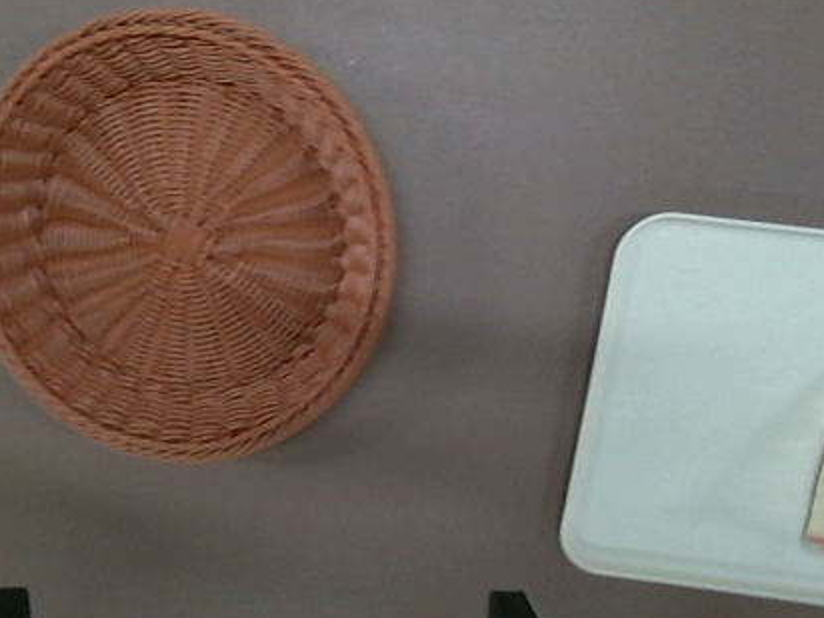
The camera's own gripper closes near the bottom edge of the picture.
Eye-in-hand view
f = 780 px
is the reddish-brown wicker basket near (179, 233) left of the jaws yes
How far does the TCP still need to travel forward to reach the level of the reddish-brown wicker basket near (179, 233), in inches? 15.6 inches
